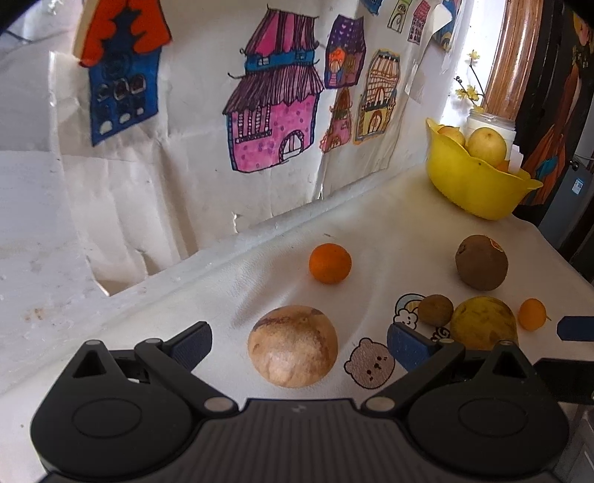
**To set a sponge in the same half of the image as the smaller brown fruit at (435, 310), should the robot put it in the left or right half?**
Right.

**With the camera turning leftward, would whatever is at the centre of the current view leave the shot earlier or later than the tiny orange fruit at (532, 314)?**
Later.

**Is it correct to say that the round tan mottled fruit at (292, 346) sits nearer to the camera than the tiny orange fruit at (532, 314)?**
Yes.

**To slide the round tan mottled fruit at (292, 346) away from the yellow mango, which way do I push it, right or left, from the camera's view?**
Left.

**If the yellow mango were in the middle of the frame, which direction, right or left, would the camera turn to put the small orange at (330, 263) there instead?**
Left.

